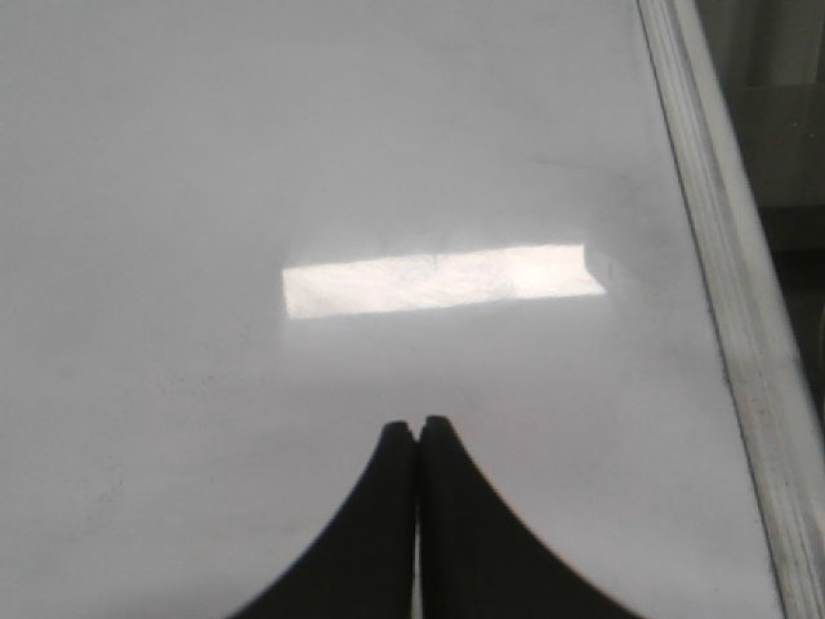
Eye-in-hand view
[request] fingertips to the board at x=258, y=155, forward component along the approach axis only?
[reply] Roughly 135 mm ahead of the tips.
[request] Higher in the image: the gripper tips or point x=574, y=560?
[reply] The gripper tips are higher in the image.
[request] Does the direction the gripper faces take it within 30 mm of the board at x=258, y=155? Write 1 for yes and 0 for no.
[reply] 0
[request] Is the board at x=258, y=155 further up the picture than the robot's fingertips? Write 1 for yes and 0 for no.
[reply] 1.
